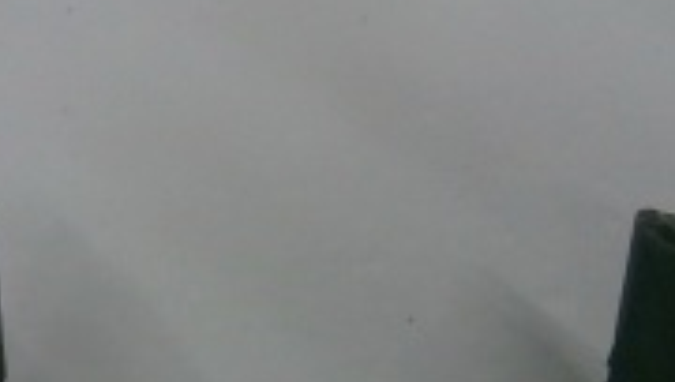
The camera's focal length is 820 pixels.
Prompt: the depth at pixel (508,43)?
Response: 141 millimetres

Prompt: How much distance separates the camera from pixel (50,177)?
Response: 116 millimetres

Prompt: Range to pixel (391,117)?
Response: 130 millimetres

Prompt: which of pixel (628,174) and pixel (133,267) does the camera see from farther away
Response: pixel (628,174)

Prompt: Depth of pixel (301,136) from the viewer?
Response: 126 millimetres

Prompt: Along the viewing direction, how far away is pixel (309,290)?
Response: 114 millimetres

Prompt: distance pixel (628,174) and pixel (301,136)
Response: 50 millimetres

